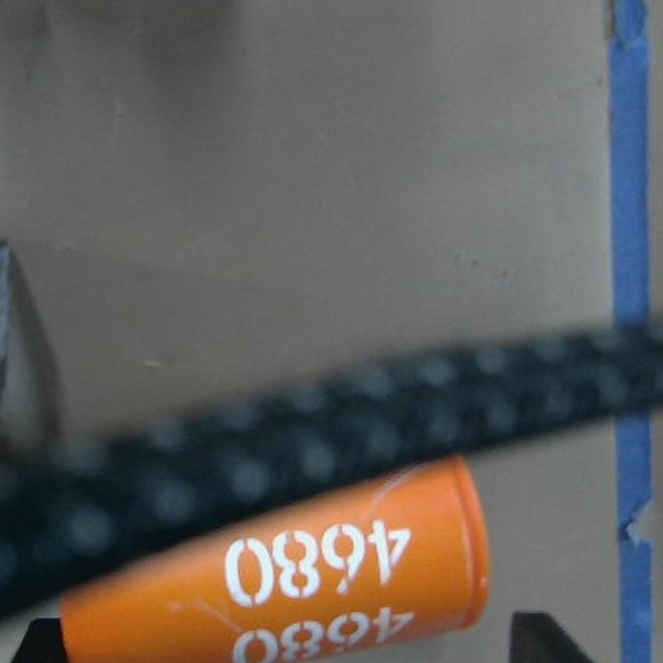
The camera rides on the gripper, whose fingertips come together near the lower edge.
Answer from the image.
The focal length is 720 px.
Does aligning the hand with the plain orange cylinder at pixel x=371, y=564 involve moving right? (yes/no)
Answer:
yes
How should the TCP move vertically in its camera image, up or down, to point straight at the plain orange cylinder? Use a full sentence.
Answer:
Going by the hand-eye camera, the hand must shift toward the plain orange cylinder up.
